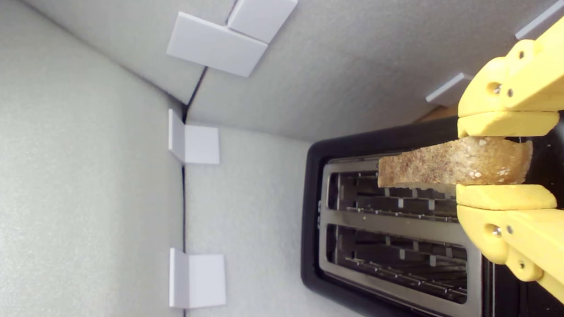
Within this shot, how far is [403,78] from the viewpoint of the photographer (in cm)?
58.4

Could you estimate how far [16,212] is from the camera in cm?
28.5

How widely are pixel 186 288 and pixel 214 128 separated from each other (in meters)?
0.302

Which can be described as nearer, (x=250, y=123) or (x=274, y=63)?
(x=274, y=63)

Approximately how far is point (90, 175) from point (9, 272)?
0.131 metres

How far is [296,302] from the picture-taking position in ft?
1.828

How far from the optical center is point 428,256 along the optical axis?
0.470m

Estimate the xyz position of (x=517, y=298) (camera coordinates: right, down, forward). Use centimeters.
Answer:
(19.5, 11.6, 27.7)

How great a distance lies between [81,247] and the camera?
13.05 inches

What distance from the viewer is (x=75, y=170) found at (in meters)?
0.356

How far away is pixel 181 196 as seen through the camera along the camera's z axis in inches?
21.28

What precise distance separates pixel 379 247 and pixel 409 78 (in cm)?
29.1

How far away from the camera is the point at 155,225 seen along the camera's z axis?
0.447 m

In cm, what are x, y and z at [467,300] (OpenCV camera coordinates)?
(17.1, 13.2, 31.2)

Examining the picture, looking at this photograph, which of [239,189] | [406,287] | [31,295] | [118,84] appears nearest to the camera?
[31,295]

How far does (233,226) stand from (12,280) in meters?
0.337

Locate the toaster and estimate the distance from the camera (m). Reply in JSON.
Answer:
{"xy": [403, 221], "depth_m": 0.414}

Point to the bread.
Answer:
(448, 166)

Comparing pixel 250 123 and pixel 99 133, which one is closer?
pixel 99 133
